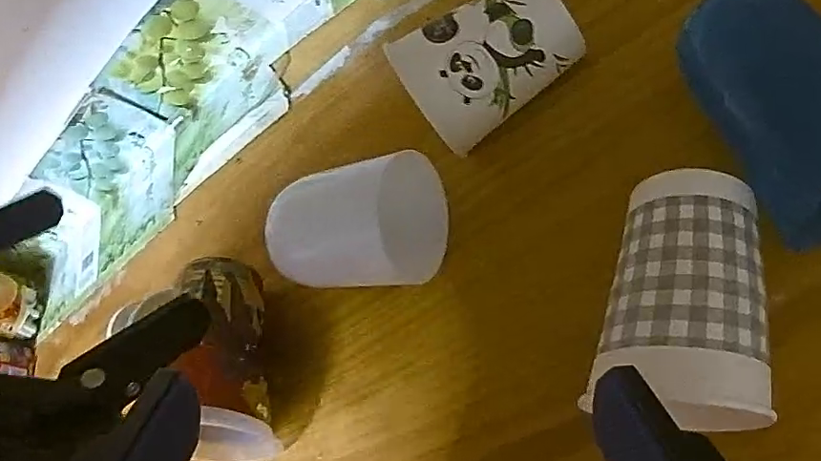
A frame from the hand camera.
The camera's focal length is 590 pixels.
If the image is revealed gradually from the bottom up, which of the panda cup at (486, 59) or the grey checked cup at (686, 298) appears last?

the panda cup

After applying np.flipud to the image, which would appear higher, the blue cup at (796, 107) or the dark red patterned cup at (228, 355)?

the dark red patterned cup

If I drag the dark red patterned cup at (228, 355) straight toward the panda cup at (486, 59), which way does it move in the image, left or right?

right

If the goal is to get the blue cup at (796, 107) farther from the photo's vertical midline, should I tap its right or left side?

left

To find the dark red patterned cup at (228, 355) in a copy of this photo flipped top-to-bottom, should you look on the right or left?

left

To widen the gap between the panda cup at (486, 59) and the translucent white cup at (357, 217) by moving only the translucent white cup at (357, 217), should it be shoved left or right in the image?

left

